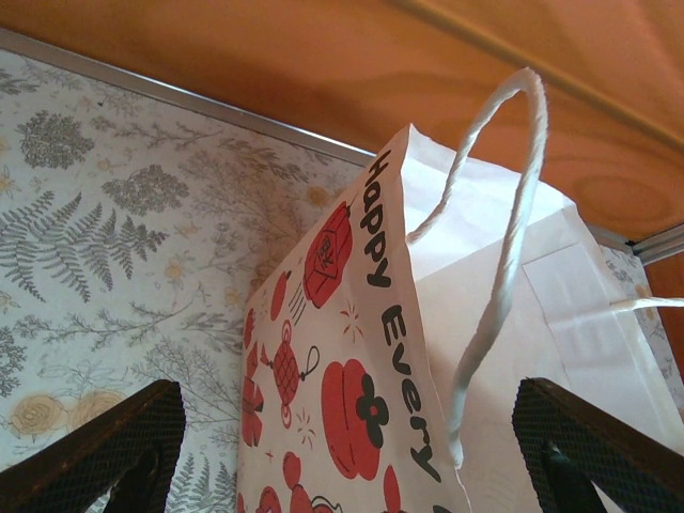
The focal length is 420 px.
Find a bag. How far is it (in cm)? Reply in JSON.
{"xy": [347, 408], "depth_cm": 19.1}
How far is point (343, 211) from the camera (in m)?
0.22
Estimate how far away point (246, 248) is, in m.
0.42
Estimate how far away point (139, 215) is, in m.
0.38
